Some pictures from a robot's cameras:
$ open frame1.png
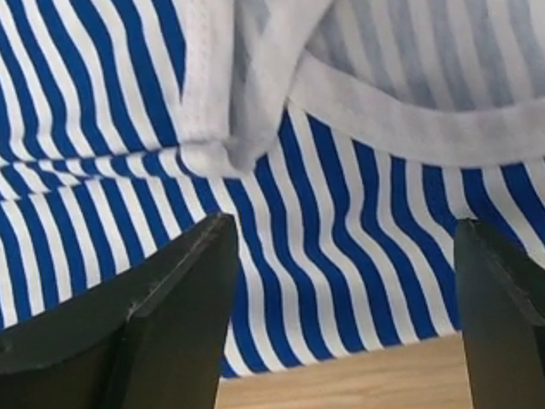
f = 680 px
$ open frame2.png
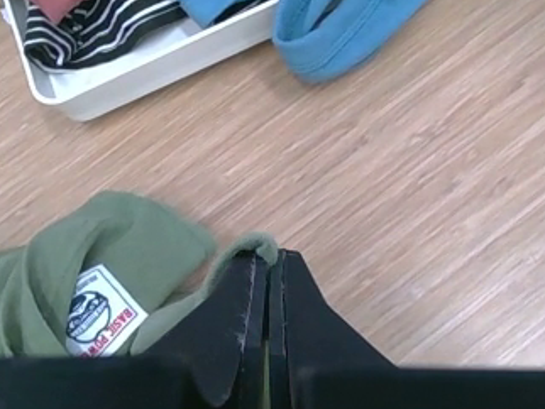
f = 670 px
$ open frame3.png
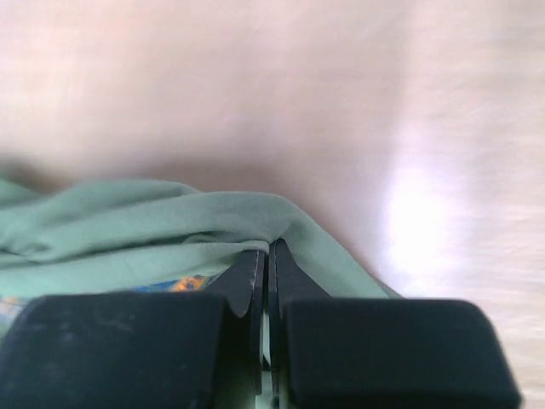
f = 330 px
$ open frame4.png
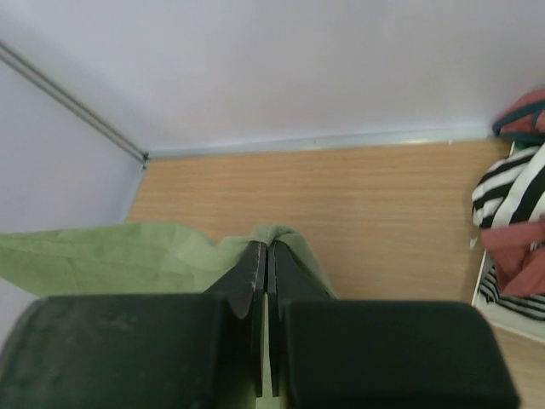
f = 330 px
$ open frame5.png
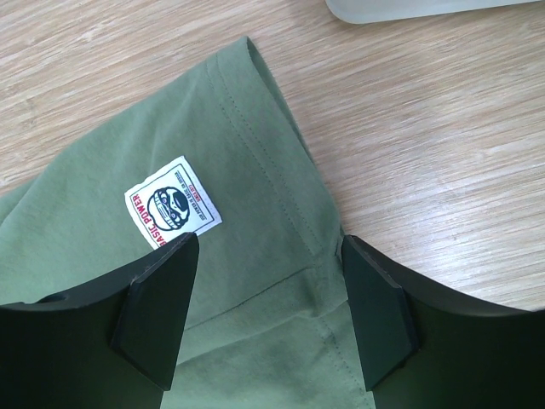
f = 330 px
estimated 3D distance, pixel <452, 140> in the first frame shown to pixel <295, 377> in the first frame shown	3.3 inches
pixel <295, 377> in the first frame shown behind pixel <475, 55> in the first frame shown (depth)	1.8 inches
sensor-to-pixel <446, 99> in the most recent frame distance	6.4 inches
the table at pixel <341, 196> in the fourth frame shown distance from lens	25.6 inches
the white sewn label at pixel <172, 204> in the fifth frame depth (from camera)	6.7 inches
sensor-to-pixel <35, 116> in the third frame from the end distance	8.7 inches
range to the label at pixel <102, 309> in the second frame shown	13.5 inches
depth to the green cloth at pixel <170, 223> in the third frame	6.6 inches
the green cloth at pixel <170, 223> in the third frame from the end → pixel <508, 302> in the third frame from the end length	8.2 inches
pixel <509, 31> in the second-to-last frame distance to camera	17.2 inches
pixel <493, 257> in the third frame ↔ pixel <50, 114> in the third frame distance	11.7 inches
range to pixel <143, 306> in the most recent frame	3.6 inches
